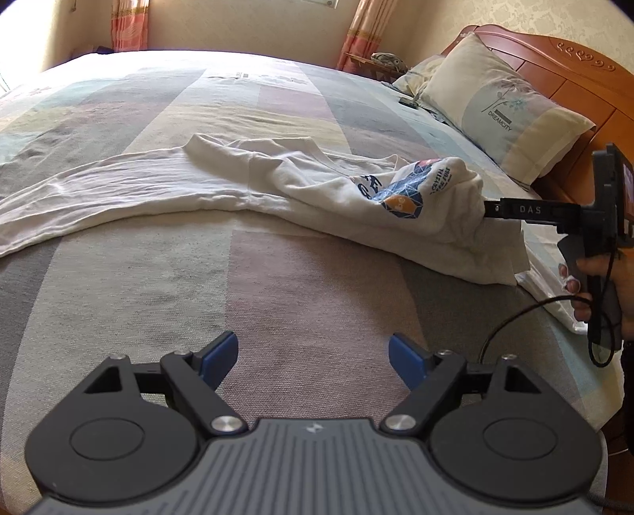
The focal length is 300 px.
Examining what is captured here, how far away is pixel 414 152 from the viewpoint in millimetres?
574

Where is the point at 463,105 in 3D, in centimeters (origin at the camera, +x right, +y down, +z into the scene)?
(53.4, -57.7, 83.9)

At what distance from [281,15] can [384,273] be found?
245.0cm

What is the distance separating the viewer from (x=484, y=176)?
0.64 metres

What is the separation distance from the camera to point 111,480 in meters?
0.04

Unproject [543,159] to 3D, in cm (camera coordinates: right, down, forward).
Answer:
(69.1, -32.4, 64.4)

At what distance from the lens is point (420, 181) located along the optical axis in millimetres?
259

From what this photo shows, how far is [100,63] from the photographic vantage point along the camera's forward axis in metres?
0.73

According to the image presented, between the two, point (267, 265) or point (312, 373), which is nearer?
point (312, 373)

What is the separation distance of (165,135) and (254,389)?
0.39 metres

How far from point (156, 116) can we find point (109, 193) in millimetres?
244

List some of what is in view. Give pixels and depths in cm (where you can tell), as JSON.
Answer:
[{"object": "wooden headboard", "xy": [574, 79]}, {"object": "patchwork bedspread", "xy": [277, 285], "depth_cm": 24.9}, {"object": "pillow", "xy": [503, 106], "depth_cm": 69.8}, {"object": "white T-shirt", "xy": [158, 190], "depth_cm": 28.5}, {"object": "black cable", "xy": [515, 317]}]

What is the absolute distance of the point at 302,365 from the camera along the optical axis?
8.10 inches

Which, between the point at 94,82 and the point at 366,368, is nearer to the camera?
the point at 366,368

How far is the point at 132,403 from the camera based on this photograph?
60 mm

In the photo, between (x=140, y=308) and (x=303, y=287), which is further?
(x=303, y=287)

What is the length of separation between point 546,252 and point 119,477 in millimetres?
668

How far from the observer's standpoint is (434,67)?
1.19 m
